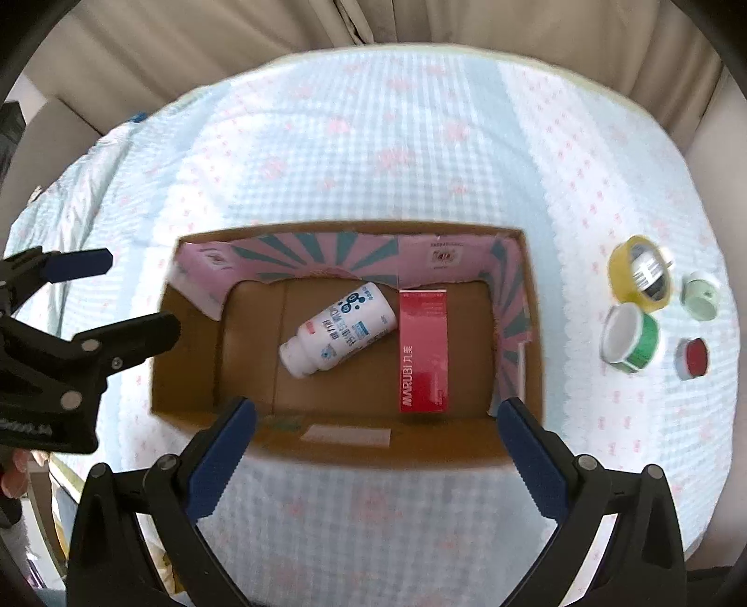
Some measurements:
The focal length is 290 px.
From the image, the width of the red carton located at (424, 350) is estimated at 3.6 centimetres.
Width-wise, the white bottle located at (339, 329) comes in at 4.2 centimetres.
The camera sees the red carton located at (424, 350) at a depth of 21.1 centimetres.
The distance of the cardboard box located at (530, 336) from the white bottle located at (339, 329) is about 13.9 centimetres.
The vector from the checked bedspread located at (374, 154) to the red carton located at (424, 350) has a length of 23.5 centimetres.
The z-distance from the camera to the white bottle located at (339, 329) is 22.0 centimetres.
